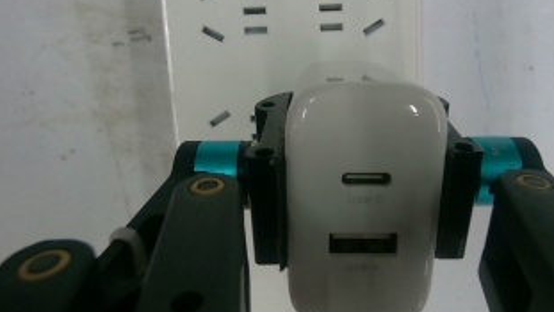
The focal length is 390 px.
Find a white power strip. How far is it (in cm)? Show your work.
Position in the image: (287, 0)
Opposite edges: (167, 36), (418, 33)
Apparent size = sqrt((418 - 167)^2 + (36 - 33)^2) = 251 px
Physical size: about 8.4 cm
Distance from the camera = focal length * physical size / apparent size = 390 * 8.4 / 251 = 13.1 cm
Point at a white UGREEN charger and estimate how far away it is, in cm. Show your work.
Position in the image: (366, 125)
Opposite edges: (287, 201), (439, 201)
Apparent size = 439 - 287 = 152 px
Physical size: about 3.4 cm
Distance from the camera = focal length * physical size / apparent size = 390 * 3.4 / 152 = 8.7 cm
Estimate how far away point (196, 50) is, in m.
0.129
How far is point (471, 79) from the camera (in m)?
0.163
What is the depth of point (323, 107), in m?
0.082
